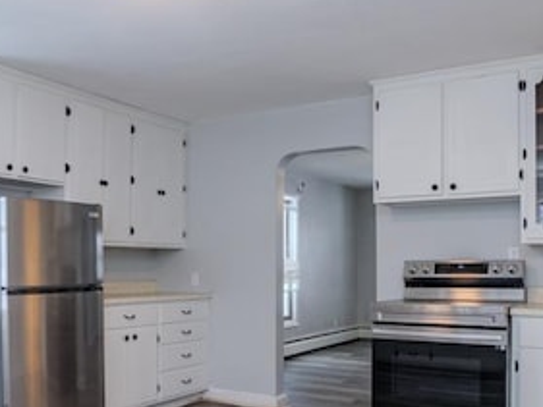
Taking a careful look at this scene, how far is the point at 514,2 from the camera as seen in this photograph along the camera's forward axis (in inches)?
122

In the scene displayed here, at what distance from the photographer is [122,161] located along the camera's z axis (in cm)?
489

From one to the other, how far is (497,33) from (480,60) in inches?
17.5

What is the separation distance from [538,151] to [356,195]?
622 centimetres

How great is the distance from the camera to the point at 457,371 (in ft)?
11.5

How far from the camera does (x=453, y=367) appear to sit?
352cm

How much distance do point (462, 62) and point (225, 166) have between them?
220 cm

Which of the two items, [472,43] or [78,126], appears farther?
[78,126]

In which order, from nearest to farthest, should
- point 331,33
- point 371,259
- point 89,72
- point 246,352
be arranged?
point 331,33, point 89,72, point 246,352, point 371,259

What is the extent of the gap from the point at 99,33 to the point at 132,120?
160 cm

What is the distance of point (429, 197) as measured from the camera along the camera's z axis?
403 cm

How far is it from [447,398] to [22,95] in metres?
3.29

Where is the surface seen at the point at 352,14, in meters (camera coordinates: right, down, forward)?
(0.41, -0.94, 3.22)

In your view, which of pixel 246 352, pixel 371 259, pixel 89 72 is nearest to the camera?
pixel 89 72

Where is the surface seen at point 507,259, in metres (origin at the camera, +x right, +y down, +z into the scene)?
(1.53, 0.37, 4.01)

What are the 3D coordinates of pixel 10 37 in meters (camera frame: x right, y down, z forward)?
(-1.45, -0.91, 3.52)

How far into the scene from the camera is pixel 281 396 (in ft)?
16.3

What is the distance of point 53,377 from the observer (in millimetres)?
3666

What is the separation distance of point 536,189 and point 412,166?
2.54ft

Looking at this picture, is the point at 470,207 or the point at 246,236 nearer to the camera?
the point at 470,207

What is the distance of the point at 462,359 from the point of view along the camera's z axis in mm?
3491

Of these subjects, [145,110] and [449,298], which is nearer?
[449,298]

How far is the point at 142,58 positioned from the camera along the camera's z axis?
386cm
